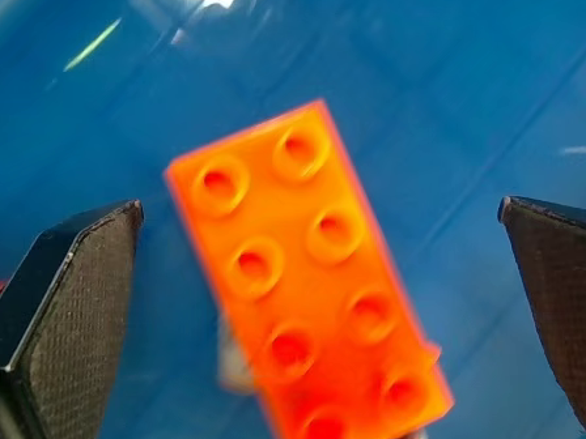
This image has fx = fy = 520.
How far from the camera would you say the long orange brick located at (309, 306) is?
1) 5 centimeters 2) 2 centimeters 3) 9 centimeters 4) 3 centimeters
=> 3
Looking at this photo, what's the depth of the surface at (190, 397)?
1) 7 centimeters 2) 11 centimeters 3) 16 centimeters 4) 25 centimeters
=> 2
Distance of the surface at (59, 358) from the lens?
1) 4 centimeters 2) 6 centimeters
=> 2
